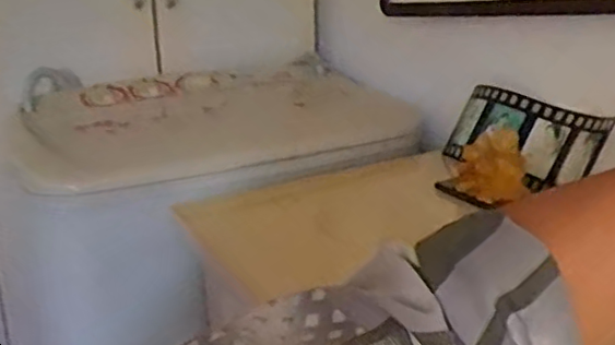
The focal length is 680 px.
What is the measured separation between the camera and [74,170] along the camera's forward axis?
113.0 cm

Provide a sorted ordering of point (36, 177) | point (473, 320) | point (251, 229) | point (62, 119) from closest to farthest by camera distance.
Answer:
point (473, 320)
point (36, 177)
point (251, 229)
point (62, 119)

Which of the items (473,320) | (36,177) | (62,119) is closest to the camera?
(473,320)

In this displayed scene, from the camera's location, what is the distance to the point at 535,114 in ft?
3.507

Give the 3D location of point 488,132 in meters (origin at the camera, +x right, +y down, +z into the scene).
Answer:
(0.291, -0.064, 1.097)

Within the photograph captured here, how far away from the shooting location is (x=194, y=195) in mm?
1114

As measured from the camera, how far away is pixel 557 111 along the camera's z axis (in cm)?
105.2

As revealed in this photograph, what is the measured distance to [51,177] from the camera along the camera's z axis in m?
1.116

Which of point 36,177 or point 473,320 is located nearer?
point 473,320

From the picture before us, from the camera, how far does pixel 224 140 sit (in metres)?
1.305

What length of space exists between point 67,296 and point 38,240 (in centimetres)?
14.9

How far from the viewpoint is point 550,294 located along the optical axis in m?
0.347

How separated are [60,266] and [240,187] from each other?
0.375 metres

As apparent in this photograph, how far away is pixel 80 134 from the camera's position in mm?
1272

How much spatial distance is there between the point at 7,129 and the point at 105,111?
187mm

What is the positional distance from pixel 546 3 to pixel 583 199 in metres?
0.711

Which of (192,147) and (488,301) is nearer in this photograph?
(488,301)

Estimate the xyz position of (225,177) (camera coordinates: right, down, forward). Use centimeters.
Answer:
(-13.4, 0.8, 111.4)

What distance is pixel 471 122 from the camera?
3.862 ft

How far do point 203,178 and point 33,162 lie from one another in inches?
11.24

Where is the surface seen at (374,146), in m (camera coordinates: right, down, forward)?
(0.119, -0.046, 1.219)

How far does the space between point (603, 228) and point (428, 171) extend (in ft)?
2.828

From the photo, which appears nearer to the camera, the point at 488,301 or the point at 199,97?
the point at 488,301
